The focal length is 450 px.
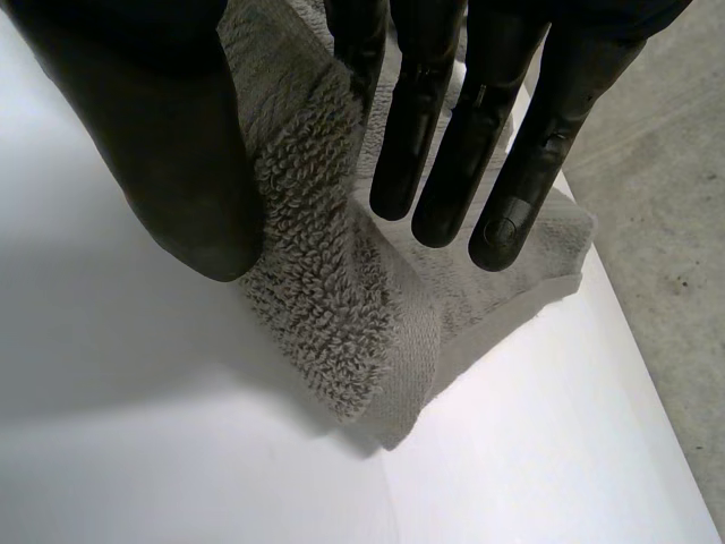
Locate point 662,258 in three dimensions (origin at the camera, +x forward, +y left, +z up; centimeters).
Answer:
(57.0, -39.1, 1.2)

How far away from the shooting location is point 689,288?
21.56 inches

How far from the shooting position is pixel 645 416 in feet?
1.588

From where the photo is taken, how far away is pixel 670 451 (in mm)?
500

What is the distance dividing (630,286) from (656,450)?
0.216 meters

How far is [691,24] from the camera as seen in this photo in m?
0.572

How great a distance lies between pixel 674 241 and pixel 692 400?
19.6 centimetres

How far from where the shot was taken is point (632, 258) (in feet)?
1.944

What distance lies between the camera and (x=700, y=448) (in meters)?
0.526

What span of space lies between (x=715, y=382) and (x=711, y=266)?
137 mm

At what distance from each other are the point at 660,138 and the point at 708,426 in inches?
14.32

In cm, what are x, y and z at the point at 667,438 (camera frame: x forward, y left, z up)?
(51.3, -35.9, -19.7)

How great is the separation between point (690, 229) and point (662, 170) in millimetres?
85

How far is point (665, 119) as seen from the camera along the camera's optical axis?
0.582m

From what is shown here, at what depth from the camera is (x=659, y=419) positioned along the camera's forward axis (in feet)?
1.694

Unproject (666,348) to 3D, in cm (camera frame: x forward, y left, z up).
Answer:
(55.8, -38.9, -10.1)

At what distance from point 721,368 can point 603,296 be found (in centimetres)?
15.0

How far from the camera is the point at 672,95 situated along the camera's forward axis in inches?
22.79
